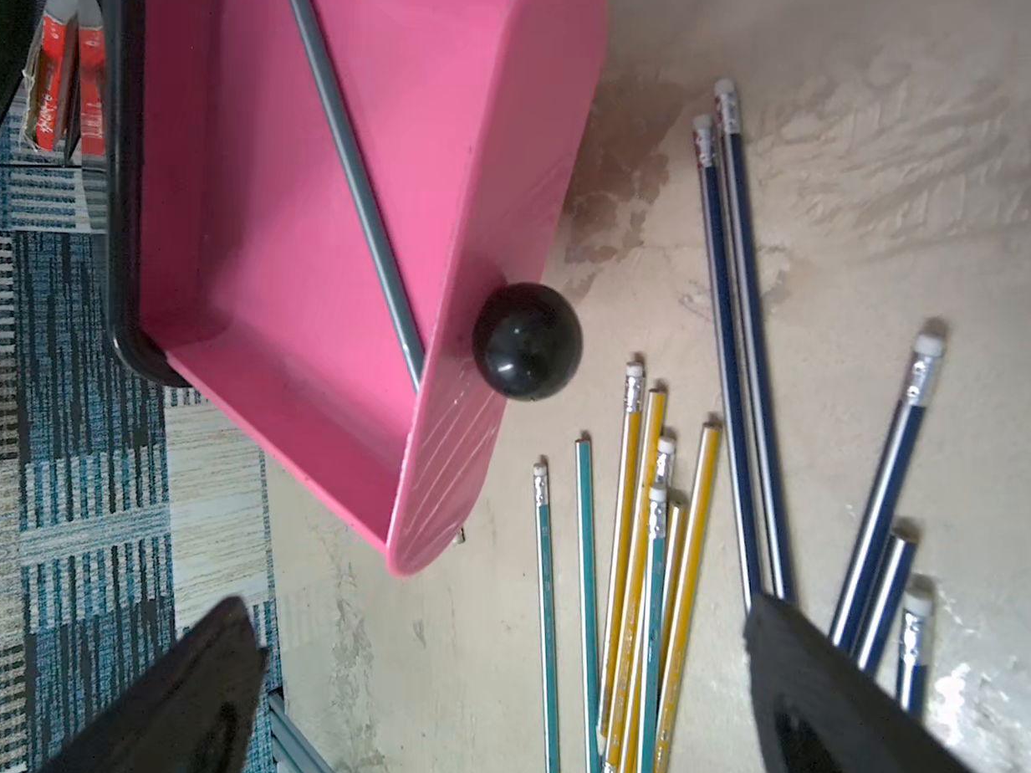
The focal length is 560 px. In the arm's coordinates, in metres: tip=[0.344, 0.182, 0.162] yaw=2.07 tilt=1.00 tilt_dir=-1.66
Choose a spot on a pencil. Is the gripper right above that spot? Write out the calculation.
Pencil: pixel (635, 369)
Going straight down, the gripper lands at: (858, 488)
Error right in the image ≈ -0.087 m
Error up in the image ≈ 0.031 m
Image right, in the arm's axes = (cos(yaw), sin(yaw)) = (cos(2.07), sin(2.07)) = (-0.479, 0.878)
Image up, in the arm's axes = (-sin(yaw), cos(yaw)) = (-0.878, -0.479)
Move = error right × image right + error up × image up = -0.087 × (-0.479, 0.878) + 0.031 × (-0.878, -0.479) = (0.014, -0.091) m
New position = tip + move = (0.344, 0.182) + (0.014, -0.091) = (0.358, 0.091) m
Distance to move = √(0.014² + (-0.091)²) = 0.092 m
Lined up (within 0.02 m)? 0.092 ≥ 0.02, so no
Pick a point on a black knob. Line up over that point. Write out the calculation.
Black knob: pixel (528, 330)
Going straight down, the gripper lands at: (858, 488)
Error right in the image ≈ -0.038 m
Error up in the image ≈ 0.048 m
Image right, in the arm's axes = (cos(yaw), sin(yaw)) = (cos(2.07), sin(2.07)) = (-0.479, 0.878)
Image up, in the arm's axes = (-sin(yaw), cos(yaw)) = (-0.878, -0.479)
Move = error right × image right + error up × image up = -0.038 × (-0.479, 0.878) + 0.048 × (-0.878, -0.479) = (-0.024, -0.056) m
New position = tip + move = (0.344, 0.182) + (-0.024, -0.056) = (0.320, 0.126) m
Distance to move = √((-0.024)² + (-0.056)²) = 0.061 m
Already lined up (within 0.02 m)? 0.061 ≥ 0.02, so no
